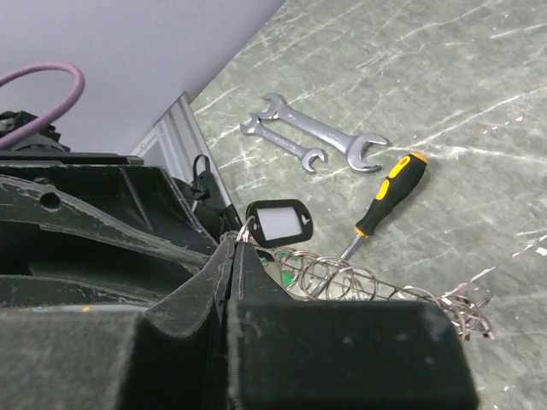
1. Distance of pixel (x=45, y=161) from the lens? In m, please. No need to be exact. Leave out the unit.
0.18
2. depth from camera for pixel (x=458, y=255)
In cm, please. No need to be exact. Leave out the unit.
36
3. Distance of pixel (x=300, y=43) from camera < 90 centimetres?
Yes
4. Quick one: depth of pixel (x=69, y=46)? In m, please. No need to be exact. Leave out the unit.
0.54
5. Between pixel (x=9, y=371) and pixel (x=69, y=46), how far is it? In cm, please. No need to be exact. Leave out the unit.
64
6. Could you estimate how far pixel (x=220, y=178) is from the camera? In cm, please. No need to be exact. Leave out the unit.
58
